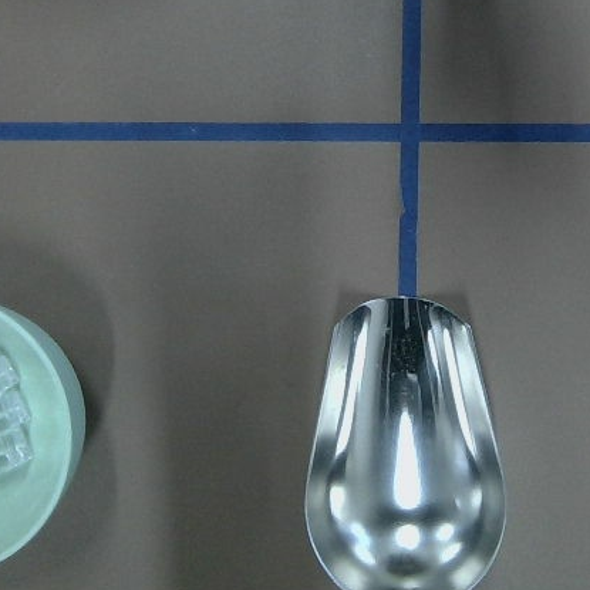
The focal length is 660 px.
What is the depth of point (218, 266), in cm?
36.1
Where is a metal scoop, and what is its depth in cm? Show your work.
Pixel: (405, 462)
Edge pixels: (313, 447), (496, 447)
Size in the image = 496 - 313 = 183 px
True size ≈ 9.5 cm
Depth = focal length · true size / size in the image = 660 · 9.5 / 183 = 34.3 cm
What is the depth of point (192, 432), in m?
0.362
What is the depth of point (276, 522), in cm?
36.0
